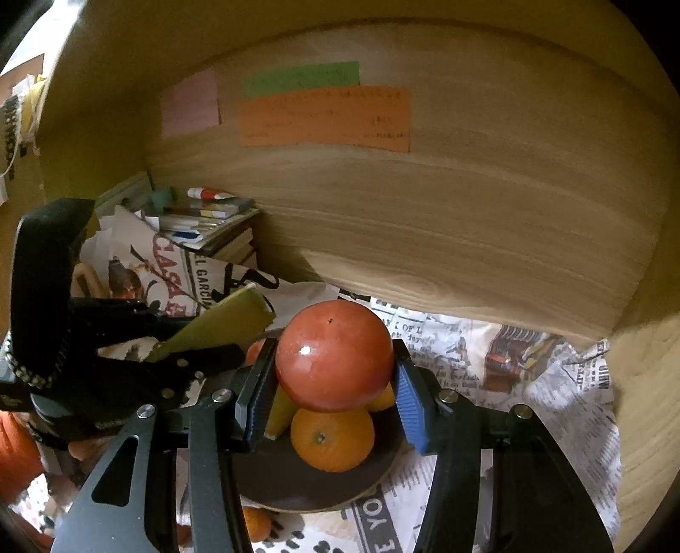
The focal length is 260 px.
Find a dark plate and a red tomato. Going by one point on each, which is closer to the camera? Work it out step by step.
Dark plate: at (272, 477), depth ≈ 16.8 cm
Red tomato: at (334, 352), depth ≈ 9.3 cm
Depths: 9.3 < 16.8
Answer: red tomato
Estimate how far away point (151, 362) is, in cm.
11.8
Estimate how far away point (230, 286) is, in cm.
28.9
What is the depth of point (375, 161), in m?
0.236
